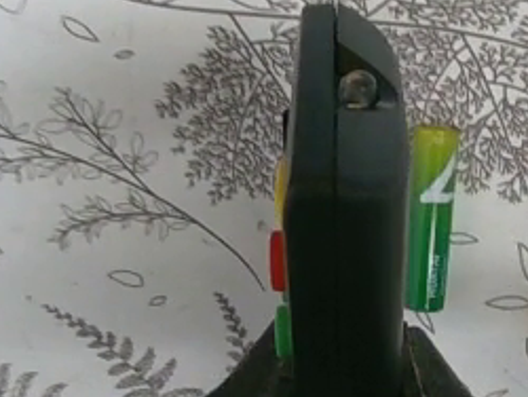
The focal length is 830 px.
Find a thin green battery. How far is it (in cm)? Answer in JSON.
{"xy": [434, 142], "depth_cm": 18.2}
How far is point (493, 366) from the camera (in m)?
0.205
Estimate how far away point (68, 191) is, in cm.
19.7
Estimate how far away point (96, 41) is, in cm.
18.7
